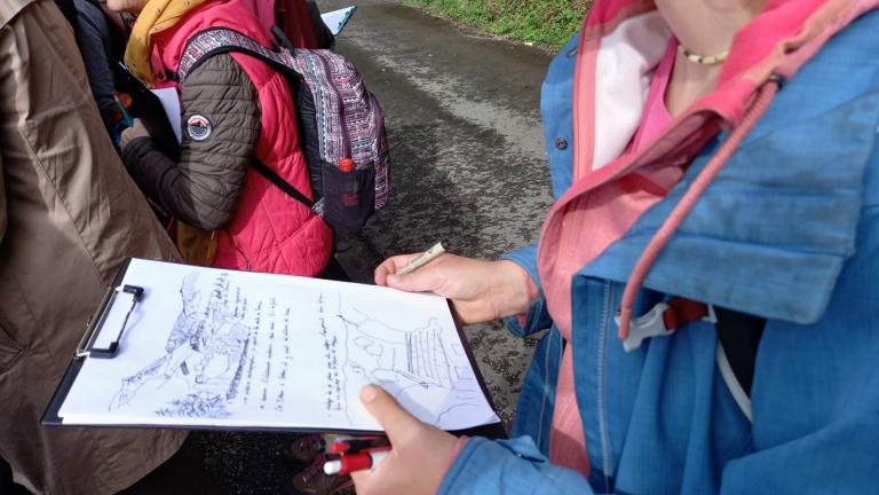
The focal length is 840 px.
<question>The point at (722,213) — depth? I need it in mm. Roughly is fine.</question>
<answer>481 millimetres, roughly.</answer>
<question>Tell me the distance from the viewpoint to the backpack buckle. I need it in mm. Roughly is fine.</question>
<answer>Approximately 542 millimetres.</answer>
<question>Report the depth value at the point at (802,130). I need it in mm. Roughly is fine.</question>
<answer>Close to 463 millimetres.</answer>
